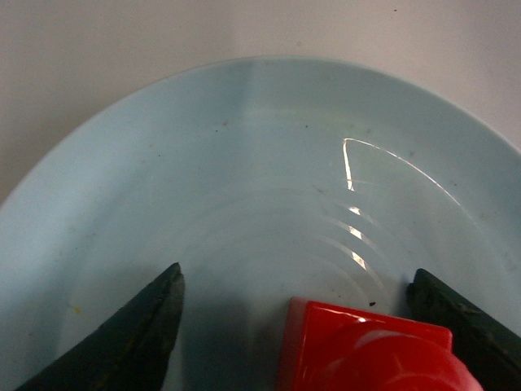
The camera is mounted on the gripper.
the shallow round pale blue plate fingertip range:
4cm.
